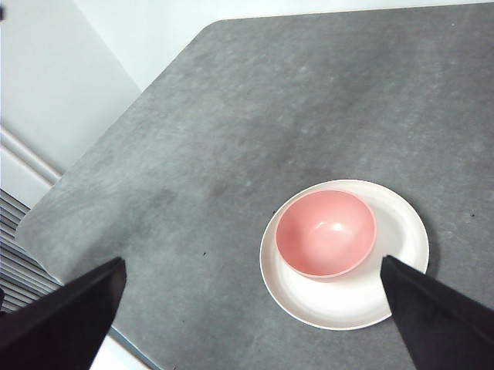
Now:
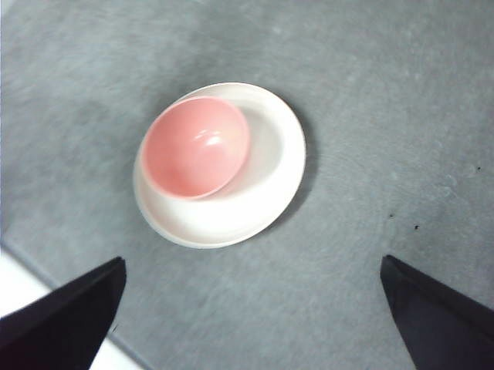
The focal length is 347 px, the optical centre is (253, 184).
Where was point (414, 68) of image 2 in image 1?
[413, 148]
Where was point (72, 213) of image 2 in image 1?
[142, 274]
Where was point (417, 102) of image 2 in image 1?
[418, 172]
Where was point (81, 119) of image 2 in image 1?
[155, 203]
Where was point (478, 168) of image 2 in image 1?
[475, 217]
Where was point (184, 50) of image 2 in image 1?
[235, 150]
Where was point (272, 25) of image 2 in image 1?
[302, 128]
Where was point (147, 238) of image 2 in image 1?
[203, 290]
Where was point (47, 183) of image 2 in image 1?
[124, 252]
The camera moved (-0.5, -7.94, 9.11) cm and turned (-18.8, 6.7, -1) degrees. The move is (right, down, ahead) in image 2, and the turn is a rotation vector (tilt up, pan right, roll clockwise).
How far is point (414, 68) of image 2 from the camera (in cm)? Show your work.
In image 1: (413, 148)
Lens distortion: small
Corrected for the turn = (413, 148) rotated by (18.8, -6.7, 1) degrees = (379, 32)
Parallax in y = 32 - 68 = -36 px
Pixels from centre = 32 - 184 = -152 px
Depth = (focal length * move down - pixels from centre * move ahead) / parallax = (347 * (-7.94) - (-152) * 9.11) / (-36) = (-2755.18 - (-1384.72)) / (-36) = -1370.46 / (-36) = 38.1 cm
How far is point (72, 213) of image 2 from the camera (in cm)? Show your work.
In image 1: (142, 274)
Lens distortion: small
Corrected for the turn = (142, 274) rotated by (18.8, -6.7, 1) degrees = (99, 157)
Parallax in y = 157 - 213 = -56 px
Pixels from centre = 157 - 184 = -27 px
Depth = (focal length * move down - pixels from centre * move ahead) / parallax = (347 * (-7.94) - (-27) * 9.11) / (-56) = (-2755.18 - (-245.97)) / (-56) = -2509.21 / (-56) = 44.8 cm
